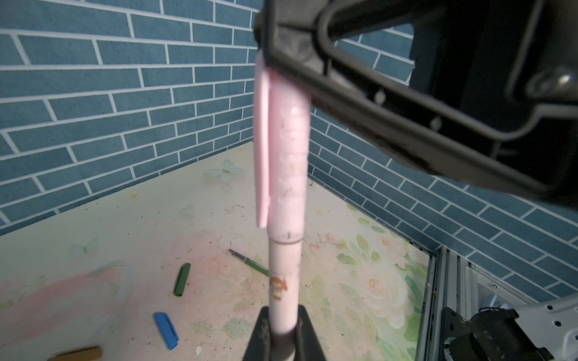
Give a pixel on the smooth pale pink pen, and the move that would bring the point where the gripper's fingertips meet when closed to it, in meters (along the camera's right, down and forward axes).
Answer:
[284,275], offset (0.002, -0.026, -0.024)

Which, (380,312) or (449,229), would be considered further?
(449,229)

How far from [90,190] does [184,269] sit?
0.947 feet

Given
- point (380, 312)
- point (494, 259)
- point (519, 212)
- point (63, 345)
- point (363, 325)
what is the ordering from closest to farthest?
point (63, 345) → point (363, 325) → point (380, 312) → point (519, 212) → point (494, 259)

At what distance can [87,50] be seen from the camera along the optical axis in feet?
1.119

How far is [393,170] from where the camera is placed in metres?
0.612

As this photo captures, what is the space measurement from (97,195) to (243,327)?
439 millimetres

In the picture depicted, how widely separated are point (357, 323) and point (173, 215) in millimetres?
459

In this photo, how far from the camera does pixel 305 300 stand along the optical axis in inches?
16.18

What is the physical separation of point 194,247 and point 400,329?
46.0 cm

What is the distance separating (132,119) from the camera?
0.448m

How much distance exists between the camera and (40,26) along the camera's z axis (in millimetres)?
294

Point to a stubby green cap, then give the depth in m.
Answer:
(181, 279), 0.379 m

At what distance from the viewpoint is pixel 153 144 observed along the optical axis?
51.5cm

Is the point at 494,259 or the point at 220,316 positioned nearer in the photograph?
the point at 220,316

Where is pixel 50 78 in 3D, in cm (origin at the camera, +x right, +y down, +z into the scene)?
(-36.9, -18.1, 32.5)

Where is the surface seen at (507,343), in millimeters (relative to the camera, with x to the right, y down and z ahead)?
(333, 198, 295)

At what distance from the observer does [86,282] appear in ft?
1.141

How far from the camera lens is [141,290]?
0.359m
